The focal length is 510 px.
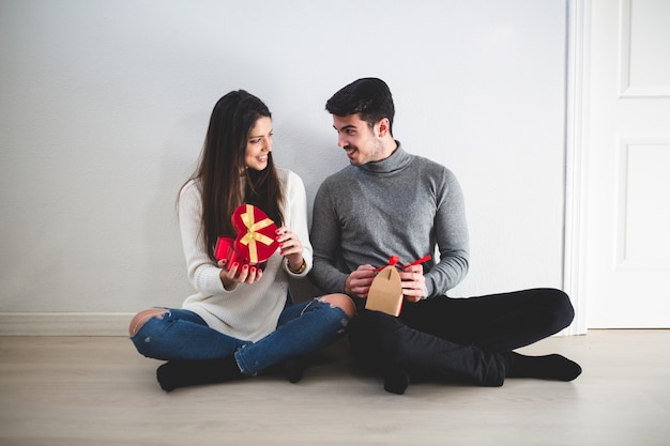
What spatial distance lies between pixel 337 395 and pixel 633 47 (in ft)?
5.14

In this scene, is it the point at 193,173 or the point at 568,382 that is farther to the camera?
the point at 193,173

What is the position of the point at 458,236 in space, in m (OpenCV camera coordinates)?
(0.40, 0.04, 1.66)

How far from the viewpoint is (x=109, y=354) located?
171cm

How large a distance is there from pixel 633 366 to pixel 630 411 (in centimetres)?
35

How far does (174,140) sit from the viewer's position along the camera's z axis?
184cm

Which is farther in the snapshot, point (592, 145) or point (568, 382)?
point (592, 145)

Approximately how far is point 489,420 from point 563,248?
88cm

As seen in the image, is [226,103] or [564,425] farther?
[226,103]

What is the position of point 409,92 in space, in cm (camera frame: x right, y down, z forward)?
(26, -46, 180)

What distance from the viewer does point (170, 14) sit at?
180 centimetres

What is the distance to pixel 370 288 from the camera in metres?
1.43

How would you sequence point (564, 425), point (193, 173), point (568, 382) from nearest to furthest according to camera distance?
point (564, 425)
point (568, 382)
point (193, 173)

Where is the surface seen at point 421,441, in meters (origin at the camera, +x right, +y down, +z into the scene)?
(0.18, 0.47, 1.10)

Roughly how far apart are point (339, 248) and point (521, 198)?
0.68m

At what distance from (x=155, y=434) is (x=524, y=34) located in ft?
5.47

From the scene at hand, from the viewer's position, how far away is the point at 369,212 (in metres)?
1.68

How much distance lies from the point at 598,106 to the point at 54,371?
2.01 metres

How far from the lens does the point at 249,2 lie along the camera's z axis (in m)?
1.78

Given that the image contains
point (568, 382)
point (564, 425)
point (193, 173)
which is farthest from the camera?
point (193, 173)

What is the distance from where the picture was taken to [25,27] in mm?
1828

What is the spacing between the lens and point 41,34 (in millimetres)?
1830

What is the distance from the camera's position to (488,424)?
1.18 meters
